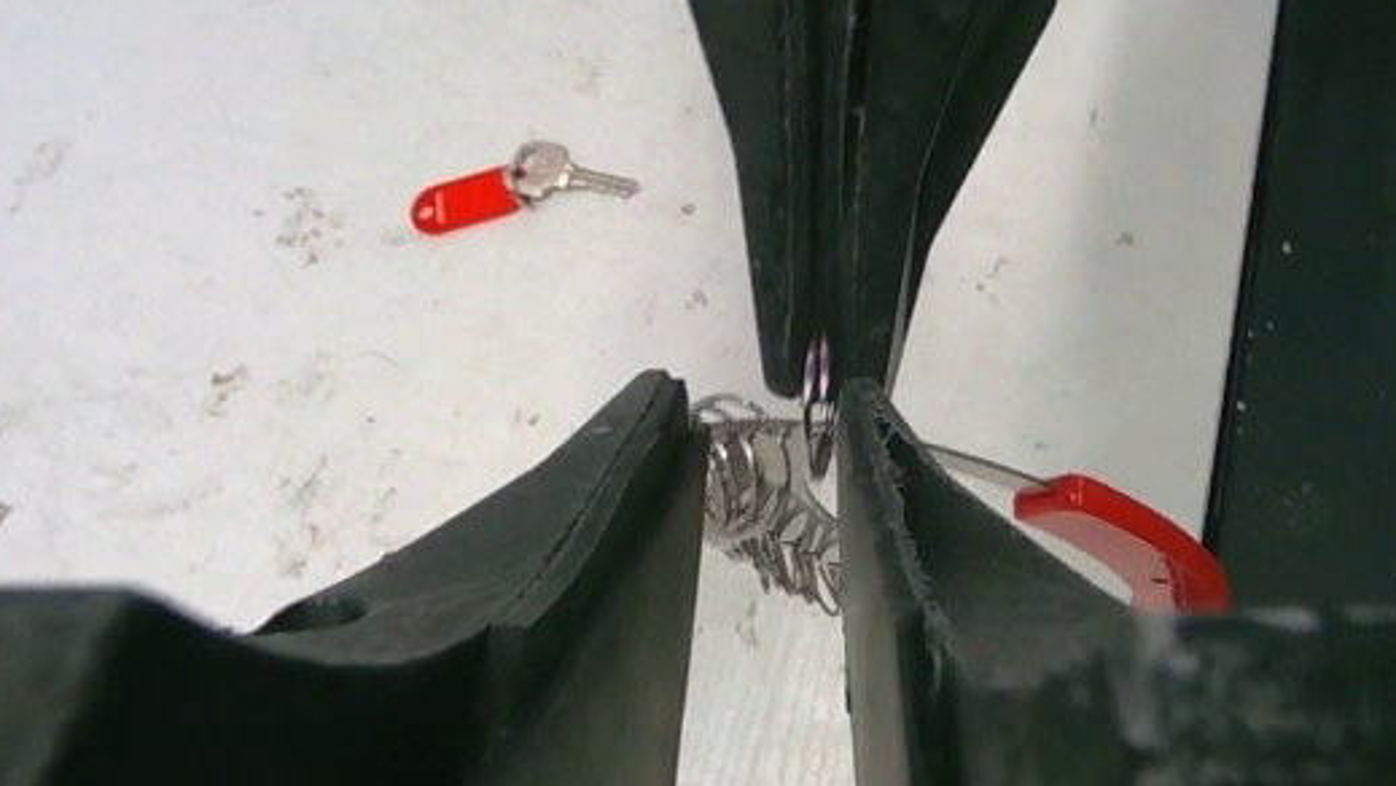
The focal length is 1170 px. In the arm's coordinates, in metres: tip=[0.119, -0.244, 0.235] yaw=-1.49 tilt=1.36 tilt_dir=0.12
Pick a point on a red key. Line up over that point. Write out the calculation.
Red key: pixel (523, 184)
Where the gripper would land: (918, 658)
Gap right in the picture ≈ -0.145 m
Gap up in the picture ≈ 0.176 m
Picture right, in the arm's axes = (cos(yaw), sin(yaw)) = (cos(-1.49), sin(-1.49)) = (0.081, -0.997)
Picture up, in the arm's axes = (-sin(yaw), cos(yaw)) = (0.997, 0.081)
Move = gap right * picture right + gap up * picture up = -0.145 * (0.081, -0.997) + 0.176 * (0.997, 0.081) = (0.164, 0.159) m
New position = tip + move = (0.119, -0.244) + (0.164, 0.159) = (0.283, -0.085) m
Length of the move = sqrt(0.164^2 + 0.159^2) = 0.228 m
Lined up before moving (within 0.02 m)? 0.228 >= 0.02, so no
